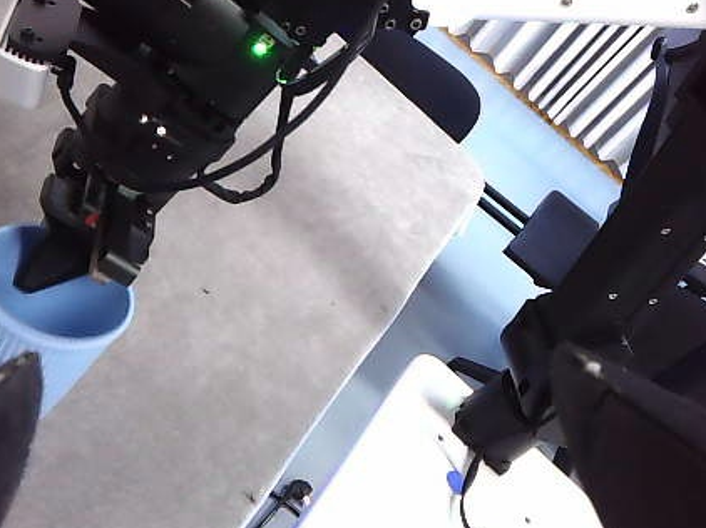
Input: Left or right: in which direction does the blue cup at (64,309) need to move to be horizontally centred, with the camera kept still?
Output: right
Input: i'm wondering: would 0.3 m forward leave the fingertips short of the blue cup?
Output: no
